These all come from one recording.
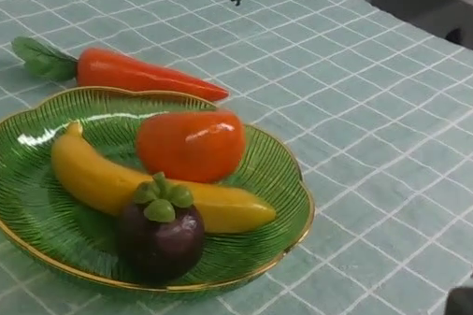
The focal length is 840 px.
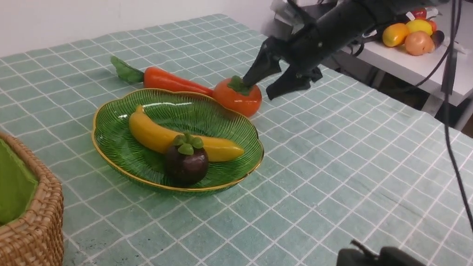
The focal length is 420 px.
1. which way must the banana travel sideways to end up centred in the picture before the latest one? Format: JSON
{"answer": "right"}
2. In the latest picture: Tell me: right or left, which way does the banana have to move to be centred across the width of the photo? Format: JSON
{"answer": "right"}
